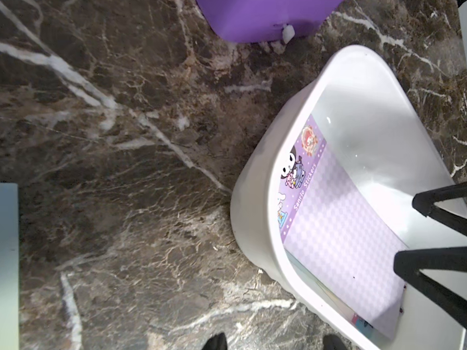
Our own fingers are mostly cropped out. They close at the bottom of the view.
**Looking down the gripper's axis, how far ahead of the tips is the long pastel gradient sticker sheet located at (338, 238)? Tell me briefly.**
12.8 centimetres ahead.

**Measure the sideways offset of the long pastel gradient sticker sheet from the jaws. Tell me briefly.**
6.0 centimetres right or so.

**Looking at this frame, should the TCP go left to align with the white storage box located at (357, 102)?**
no

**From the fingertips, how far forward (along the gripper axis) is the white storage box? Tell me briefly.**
Around 15.2 centimetres forward.

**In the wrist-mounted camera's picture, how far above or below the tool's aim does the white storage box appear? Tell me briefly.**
A correction of 5.4 centimetres up.

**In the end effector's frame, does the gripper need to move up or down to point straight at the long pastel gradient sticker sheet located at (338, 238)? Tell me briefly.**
Move the gripper down.

